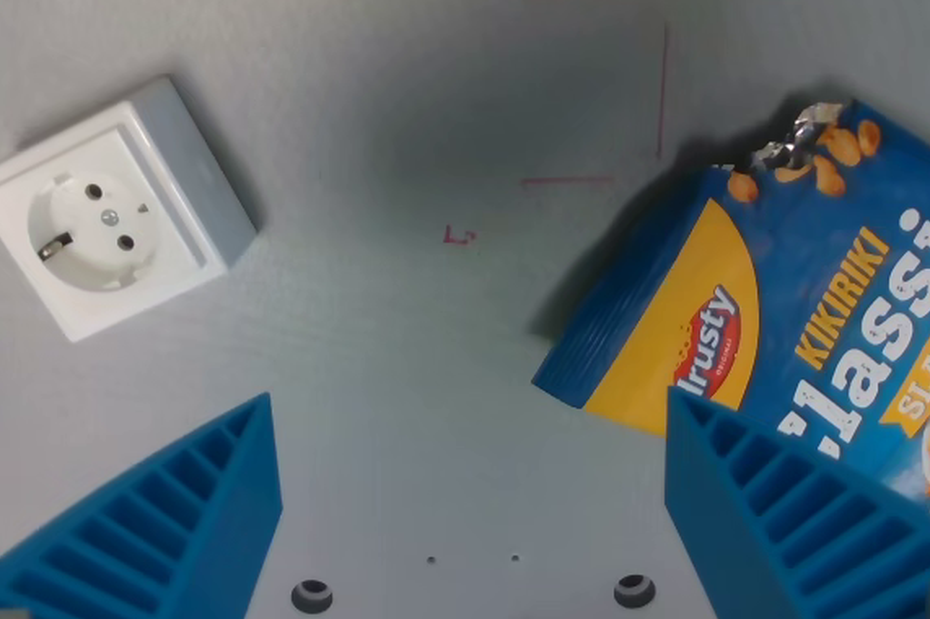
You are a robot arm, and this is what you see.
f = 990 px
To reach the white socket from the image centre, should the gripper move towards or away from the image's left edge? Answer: towards
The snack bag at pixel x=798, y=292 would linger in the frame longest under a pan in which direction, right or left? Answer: right
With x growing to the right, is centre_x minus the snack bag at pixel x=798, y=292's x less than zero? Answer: yes
